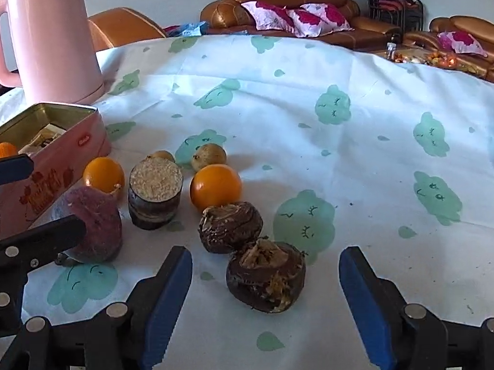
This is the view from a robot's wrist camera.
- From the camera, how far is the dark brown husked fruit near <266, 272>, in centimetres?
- 14.1 cm
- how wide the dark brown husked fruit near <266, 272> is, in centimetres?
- 4.0 cm
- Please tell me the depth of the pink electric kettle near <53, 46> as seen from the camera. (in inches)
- 12.1 in
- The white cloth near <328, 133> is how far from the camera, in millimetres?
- 291 mm
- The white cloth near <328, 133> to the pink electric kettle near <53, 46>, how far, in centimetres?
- 38.5 cm
